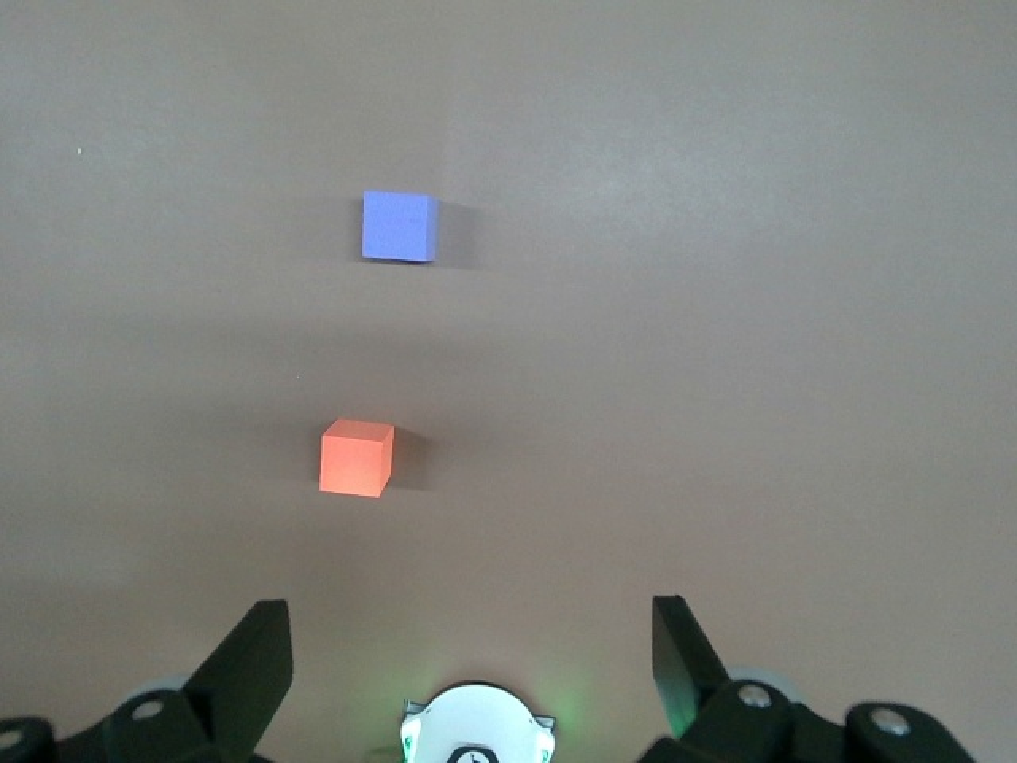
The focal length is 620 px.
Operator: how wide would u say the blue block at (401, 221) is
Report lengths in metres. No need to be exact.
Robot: 0.07 meters
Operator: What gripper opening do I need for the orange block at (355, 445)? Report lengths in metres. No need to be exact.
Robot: 0.07 meters
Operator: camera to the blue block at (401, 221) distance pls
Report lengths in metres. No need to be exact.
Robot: 0.57 meters
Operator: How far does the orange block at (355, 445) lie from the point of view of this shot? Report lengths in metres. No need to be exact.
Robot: 0.62 meters
